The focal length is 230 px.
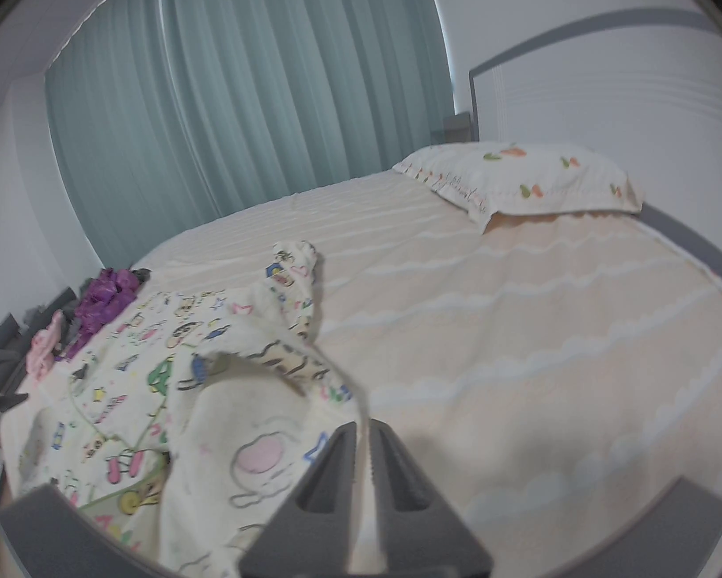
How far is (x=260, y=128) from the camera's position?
1.140 metres

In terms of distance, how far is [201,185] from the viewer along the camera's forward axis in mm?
1286

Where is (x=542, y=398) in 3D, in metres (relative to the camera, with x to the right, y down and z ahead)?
(0.108, 0.063, 0.104)

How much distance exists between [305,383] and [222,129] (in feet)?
5.449

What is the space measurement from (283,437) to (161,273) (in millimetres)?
708

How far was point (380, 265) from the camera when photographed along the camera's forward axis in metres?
0.272

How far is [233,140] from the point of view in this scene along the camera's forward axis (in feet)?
3.814

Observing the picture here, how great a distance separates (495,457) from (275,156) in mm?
1573

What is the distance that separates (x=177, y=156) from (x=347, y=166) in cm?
117.1

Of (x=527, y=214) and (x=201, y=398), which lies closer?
(x=201, y=398)

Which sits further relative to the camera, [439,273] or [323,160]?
[323,160]

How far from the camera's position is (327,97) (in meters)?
1.080

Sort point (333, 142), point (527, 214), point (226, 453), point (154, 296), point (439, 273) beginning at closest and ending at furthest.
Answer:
point (226, 453) < point (439, 273) < point (527, 214) < point (154, 296) < point (333, 142)

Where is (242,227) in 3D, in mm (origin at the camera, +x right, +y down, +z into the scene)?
(-391, -207, 698)

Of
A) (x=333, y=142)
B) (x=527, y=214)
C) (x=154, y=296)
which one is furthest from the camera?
(x=333, y=142)

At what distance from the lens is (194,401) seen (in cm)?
9.8

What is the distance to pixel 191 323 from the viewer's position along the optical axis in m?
0.256

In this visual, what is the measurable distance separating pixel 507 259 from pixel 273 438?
0.893 feet

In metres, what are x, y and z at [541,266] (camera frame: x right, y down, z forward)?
(0.195, -0.028, 0.207)

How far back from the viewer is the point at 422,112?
3.861ft

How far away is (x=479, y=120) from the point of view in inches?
33.41

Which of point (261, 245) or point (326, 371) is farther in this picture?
point (261, 245)

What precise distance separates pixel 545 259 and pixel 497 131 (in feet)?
2.802
